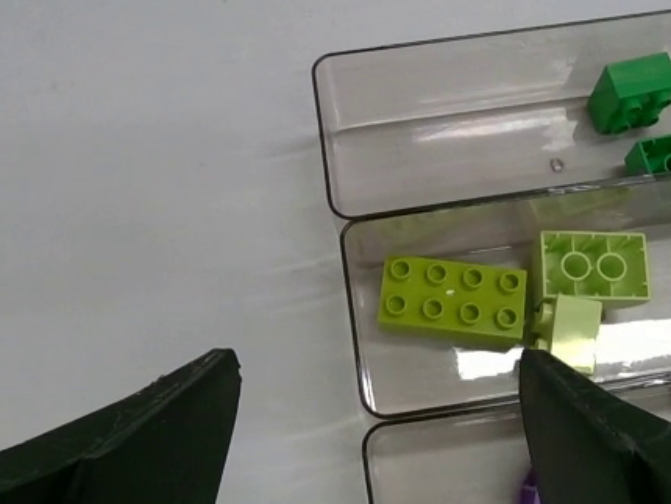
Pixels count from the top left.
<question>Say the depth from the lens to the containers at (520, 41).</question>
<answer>approximately 10.6 inches</answer>
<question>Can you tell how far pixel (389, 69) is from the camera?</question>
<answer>approximately 11.1 inches</answer>
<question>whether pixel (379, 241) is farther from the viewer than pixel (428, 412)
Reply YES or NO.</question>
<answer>YES</answer>
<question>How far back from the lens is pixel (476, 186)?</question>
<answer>approximately 11.9 inches</answer>
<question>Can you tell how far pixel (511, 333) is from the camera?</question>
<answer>approximately 10.0 inches</answer>
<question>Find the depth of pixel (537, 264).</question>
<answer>approximately 10.5 inches</answer>
